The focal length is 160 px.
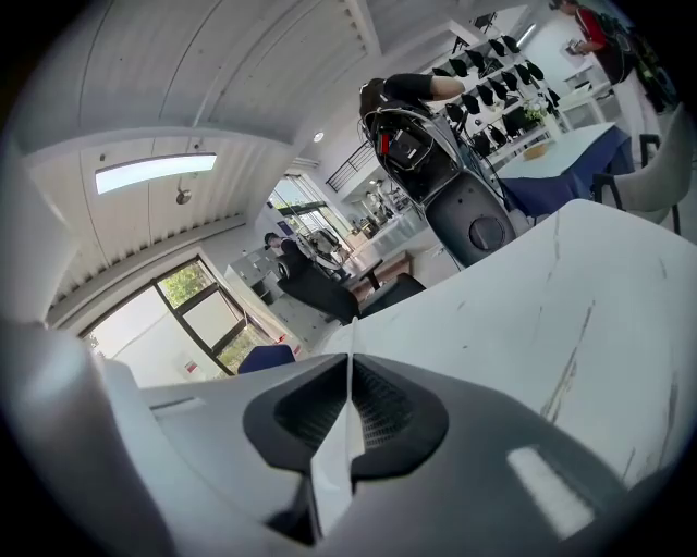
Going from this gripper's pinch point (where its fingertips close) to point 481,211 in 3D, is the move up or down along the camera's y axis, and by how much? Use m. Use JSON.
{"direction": "up", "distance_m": 0.313}

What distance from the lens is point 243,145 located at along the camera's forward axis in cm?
167.3

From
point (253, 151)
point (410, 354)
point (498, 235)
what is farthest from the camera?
point (253, 151)

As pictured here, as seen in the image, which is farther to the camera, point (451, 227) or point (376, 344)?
point (451, 227)

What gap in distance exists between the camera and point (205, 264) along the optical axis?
2.420 metres

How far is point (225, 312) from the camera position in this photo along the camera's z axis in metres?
2.476

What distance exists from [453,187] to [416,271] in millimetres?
1681

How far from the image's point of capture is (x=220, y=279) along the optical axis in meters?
2.434

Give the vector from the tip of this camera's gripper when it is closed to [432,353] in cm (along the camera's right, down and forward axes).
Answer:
(12.2, 5.8, 10.1)

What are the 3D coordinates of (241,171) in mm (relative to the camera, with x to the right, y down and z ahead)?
(-1771, -1655, 2080)

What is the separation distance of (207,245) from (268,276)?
138.2cm

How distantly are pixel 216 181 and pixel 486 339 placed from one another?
10.273ft

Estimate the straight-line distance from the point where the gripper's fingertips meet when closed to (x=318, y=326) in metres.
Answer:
2.918

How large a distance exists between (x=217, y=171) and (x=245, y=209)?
1363mm

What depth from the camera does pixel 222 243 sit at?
261.7cm

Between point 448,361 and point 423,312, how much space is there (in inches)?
4.81

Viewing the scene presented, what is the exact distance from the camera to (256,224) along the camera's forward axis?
133.61 inches

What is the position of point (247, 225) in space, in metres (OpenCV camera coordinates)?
(-2.310, -1.086, 3.212)

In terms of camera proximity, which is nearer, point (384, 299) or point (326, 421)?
point (326, 421)

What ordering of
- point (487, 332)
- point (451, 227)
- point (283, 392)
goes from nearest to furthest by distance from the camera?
1. point (283, 392)
2. point (487, 332)
3. point (451, 227)

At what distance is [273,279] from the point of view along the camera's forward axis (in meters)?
2.470

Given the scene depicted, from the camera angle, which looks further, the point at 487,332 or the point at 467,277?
the point at 467,277

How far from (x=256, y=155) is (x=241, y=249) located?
1758 millimetres

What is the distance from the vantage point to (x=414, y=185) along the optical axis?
672 mm

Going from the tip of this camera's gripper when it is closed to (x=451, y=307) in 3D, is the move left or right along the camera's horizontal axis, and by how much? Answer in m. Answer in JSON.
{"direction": "right", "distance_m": 0.174}

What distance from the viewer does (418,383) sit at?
67 mm

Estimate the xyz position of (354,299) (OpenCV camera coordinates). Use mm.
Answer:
(18, 188, 1220)
